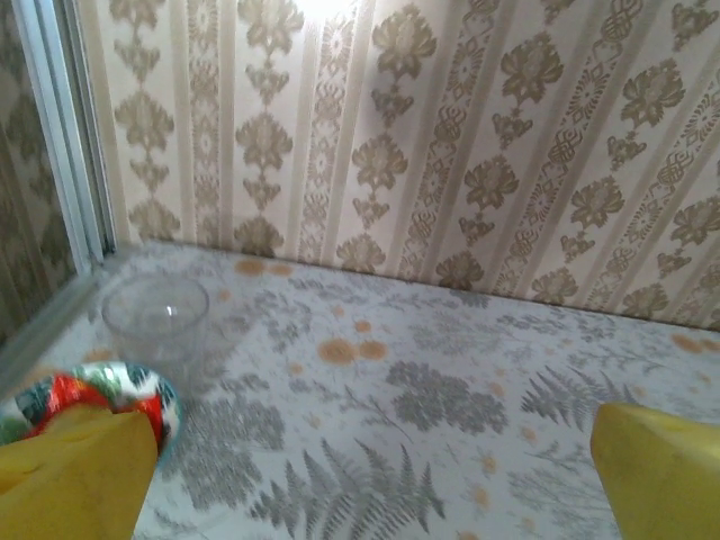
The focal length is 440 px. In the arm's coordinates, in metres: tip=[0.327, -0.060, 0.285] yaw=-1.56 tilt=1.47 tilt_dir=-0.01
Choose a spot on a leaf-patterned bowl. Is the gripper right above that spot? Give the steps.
Leaf-patterned bowl: at (124, 383)
Going straight down, the gripper lands: below the picture
Offset right in the picture ~ -0.163 m
Offset up in the picture ~ 0.191 m
Picture right, in the arm's axes = (cos(yaw), sin(yaw)) = (cos(-1.56), sin(-1.56)) = (0.011, -1.000)
Picture up, in the arm's axes = (-sin(yaw), cos(yaw)) = (1.000, 0.011)
Move = offset right * picture right + offset up * picture up = -0.163 * (0.011, -1.000) + 0.191 * (1.000, 0.011) = (0.189, 0.165) m
Target = tip + move = (0.327, -0.060) + (0.189, 0.165) = (0.516, 0.105) m
Length of the move = sqrt(0.189**2 + 0.165**2) = 0.251 m
Lined up (within 0.02 m)? 0.251 >= 0.02, so no
